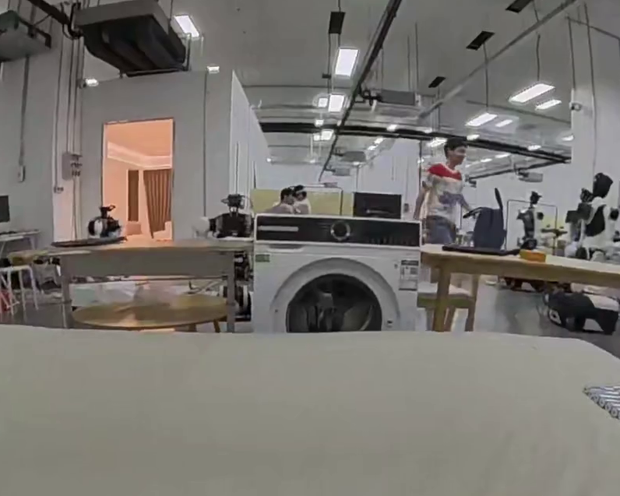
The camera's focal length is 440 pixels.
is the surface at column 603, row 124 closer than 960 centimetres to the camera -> yes
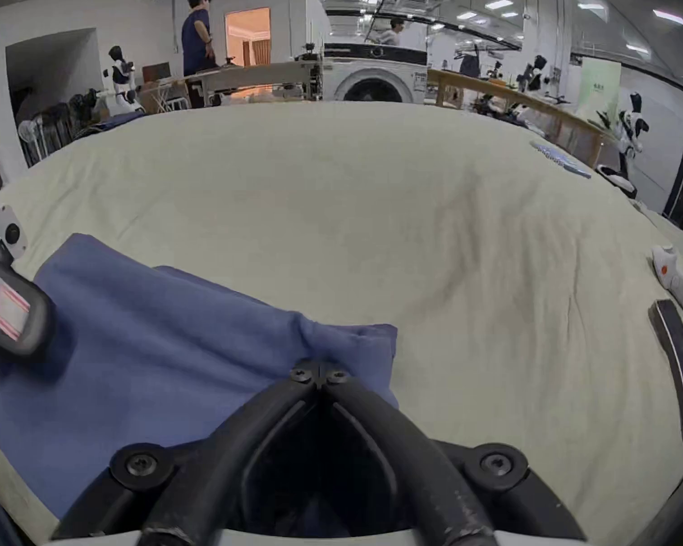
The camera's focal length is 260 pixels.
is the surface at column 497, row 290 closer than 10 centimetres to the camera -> no
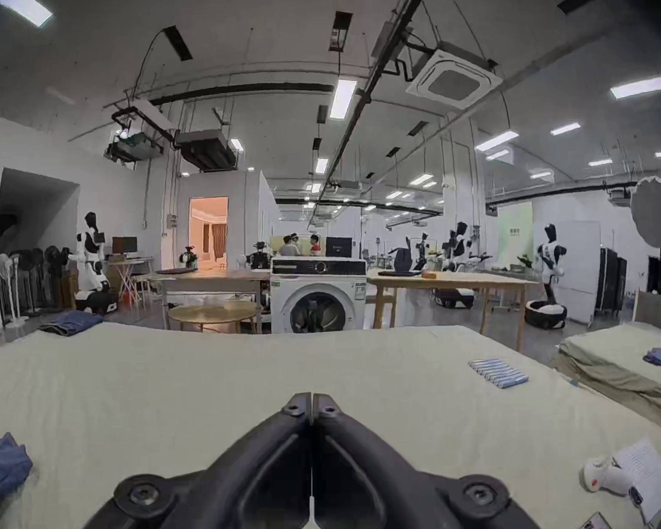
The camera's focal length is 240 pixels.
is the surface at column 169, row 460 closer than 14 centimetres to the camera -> no
